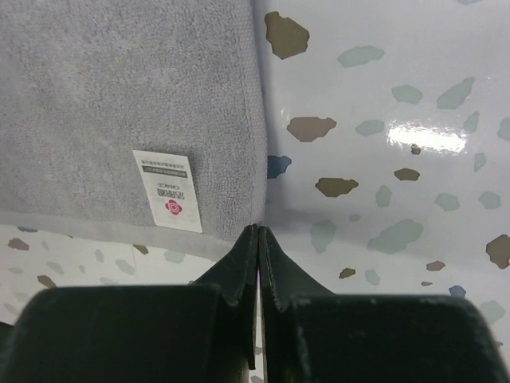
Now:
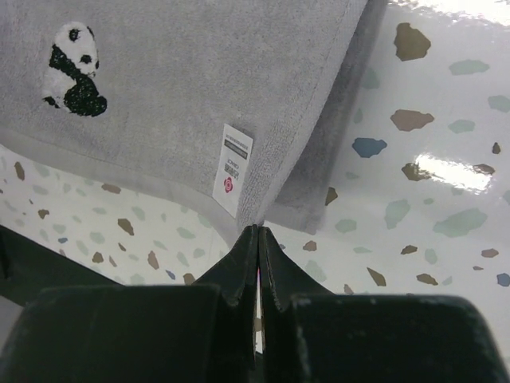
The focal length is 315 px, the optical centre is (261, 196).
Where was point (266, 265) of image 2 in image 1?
on the gripper
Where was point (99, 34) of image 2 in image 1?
out of view
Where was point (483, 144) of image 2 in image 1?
[399, 145]
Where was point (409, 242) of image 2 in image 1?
[346, 264]
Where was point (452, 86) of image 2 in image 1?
[347, 81]
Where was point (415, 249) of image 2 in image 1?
[353, 271]
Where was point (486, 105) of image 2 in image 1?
[392, 99]
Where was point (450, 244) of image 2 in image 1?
[390, 261]
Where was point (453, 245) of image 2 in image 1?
[393, 262]
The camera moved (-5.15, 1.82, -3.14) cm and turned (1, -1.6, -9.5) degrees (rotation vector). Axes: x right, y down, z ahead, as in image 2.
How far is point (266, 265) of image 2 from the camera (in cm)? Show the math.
In image 1: it moves with the camera, so can't triangulate
Estimated depth ≈ 9.6 cm
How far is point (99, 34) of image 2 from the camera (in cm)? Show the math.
In image 1: out of view, so can't triangulate
Estimated depth ≈ 20.8 cm
